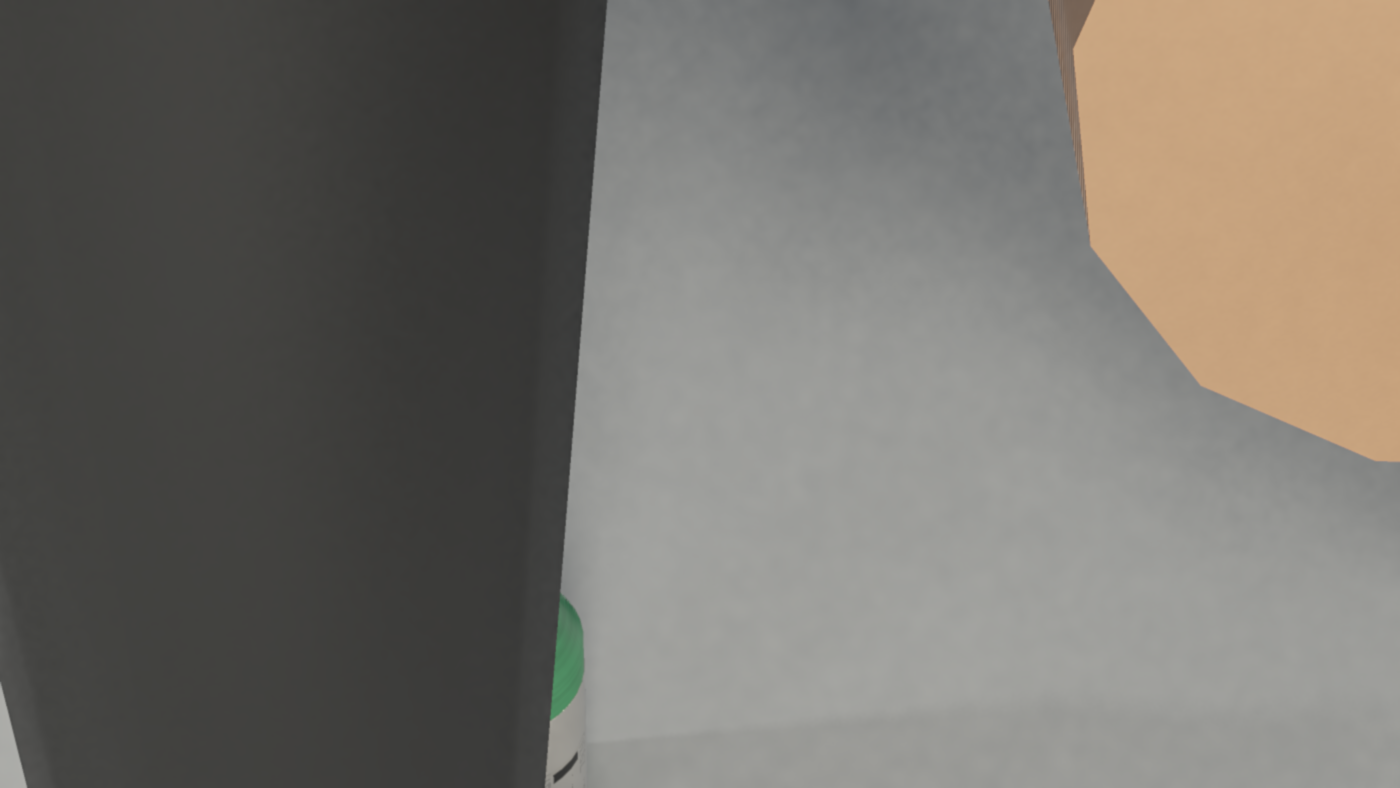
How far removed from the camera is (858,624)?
0.673 meters

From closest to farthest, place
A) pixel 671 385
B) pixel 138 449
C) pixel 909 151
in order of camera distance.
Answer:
pixel 138 449 → pixel 671 385 → pixel 909 151

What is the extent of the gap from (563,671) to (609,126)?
0.412m

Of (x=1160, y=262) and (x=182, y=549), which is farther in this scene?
(x=182, y=549)

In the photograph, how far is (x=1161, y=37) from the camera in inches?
6.82

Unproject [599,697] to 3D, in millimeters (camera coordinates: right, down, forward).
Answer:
(-35, 105, 647)

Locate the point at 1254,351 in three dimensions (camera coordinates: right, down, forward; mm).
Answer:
(59, -5, 199)

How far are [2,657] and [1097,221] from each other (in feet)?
0.532

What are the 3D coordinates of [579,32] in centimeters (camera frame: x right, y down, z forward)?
(-1.3, -3.8, 19.8)

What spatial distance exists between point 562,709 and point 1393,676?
310mm

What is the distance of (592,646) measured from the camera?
66.3 cm

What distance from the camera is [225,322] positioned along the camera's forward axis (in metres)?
0.188

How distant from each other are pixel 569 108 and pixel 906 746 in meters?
0.466

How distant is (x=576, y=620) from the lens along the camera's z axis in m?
0.550

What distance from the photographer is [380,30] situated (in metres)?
0.171

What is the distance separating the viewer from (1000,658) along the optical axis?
664mm

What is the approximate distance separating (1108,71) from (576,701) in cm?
40.3

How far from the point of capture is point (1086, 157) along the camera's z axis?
183 millimetres

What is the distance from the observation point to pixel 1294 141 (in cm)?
18.0

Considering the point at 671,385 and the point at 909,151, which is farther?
the point at 909,151

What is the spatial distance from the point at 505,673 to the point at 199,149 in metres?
0.106

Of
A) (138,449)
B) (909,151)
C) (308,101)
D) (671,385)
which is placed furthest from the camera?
(909,151)
